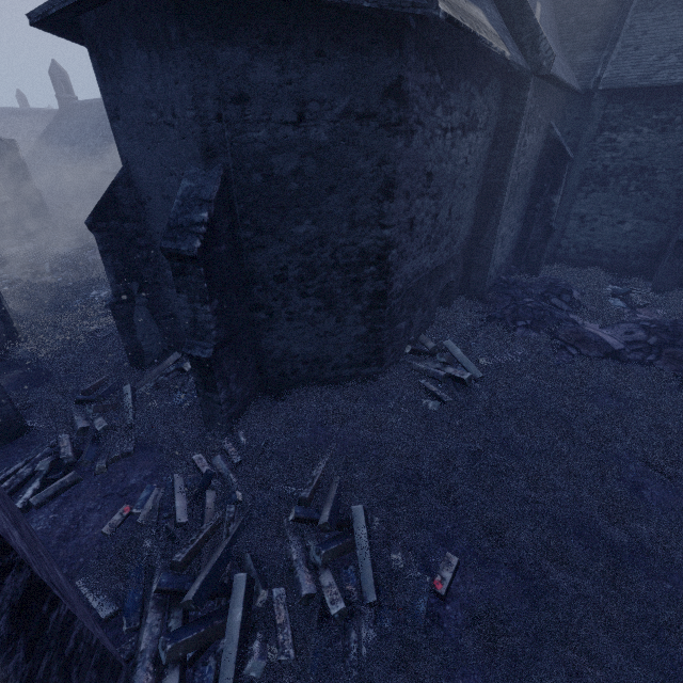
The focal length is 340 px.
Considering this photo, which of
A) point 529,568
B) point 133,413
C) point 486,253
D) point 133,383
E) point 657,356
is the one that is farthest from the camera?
point 486,253

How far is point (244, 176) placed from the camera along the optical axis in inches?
227

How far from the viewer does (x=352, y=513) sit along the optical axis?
542 cm

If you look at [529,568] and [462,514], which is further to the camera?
[462,514]

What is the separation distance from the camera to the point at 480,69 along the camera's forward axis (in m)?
7.86

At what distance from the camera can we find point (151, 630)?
4.21 m

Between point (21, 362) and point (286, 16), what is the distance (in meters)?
11.1

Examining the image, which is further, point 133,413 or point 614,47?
point 614,47

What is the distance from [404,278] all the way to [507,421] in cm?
385

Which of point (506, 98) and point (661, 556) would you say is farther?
point (506, 98)

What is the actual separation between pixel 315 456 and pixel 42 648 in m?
4.07

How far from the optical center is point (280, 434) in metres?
6.95

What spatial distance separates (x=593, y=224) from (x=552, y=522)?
14.2 m

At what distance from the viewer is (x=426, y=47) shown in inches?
229

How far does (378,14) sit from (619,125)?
13.1m

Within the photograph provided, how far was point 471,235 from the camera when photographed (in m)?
11.5

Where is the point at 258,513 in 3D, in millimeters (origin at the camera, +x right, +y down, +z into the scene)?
(-1393, 2902, 5750)

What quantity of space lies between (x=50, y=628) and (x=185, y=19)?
6977 millimetres

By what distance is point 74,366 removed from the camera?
936cm

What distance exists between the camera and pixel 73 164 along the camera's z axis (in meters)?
34.1

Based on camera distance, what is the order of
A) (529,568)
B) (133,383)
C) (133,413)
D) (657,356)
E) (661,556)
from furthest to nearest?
(657,356) > (133,383) > (133,413) > (661,556) > (529,568)

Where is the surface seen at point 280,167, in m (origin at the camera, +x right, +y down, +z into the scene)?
(-1.04, -2.96, 5.79)

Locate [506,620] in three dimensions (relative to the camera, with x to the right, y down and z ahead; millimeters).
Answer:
(2167, 3668, 4488)
